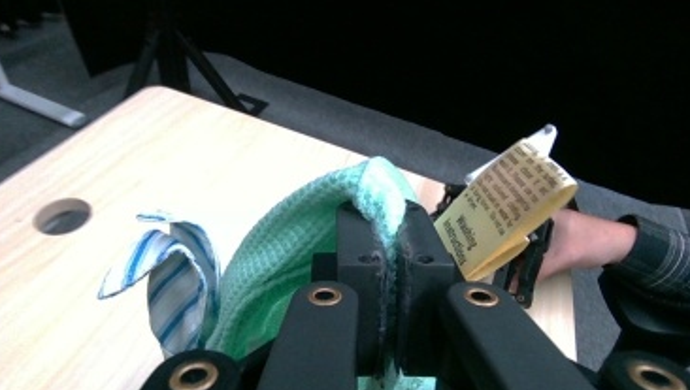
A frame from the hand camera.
Find the depth of the spot at 247,130. Answer in m. Answer: 0.549 metres
From the camera, how far is the spot at 172,179 in m? Answer: 0.465 metres
In the actual world, the spot at 12,10 is how far from the spot at 172,179 in m? Answer: 2.133 metres
